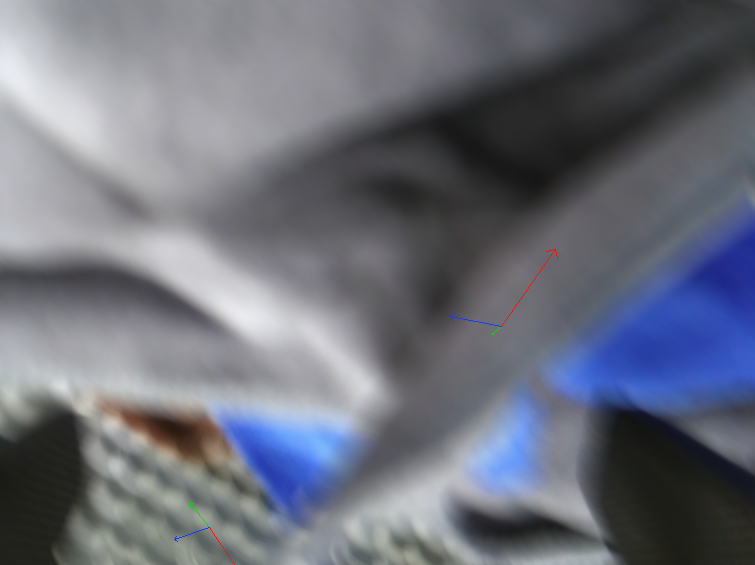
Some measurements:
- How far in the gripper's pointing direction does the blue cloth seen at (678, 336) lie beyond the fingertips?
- 13 millimetres
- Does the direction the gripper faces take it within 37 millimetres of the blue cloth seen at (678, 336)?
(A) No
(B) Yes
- A
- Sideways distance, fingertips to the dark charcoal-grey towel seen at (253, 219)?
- 16 millimetres to the left
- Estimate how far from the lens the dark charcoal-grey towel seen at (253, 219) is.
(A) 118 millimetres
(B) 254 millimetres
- A
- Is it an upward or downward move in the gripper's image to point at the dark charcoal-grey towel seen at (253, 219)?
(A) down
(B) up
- B
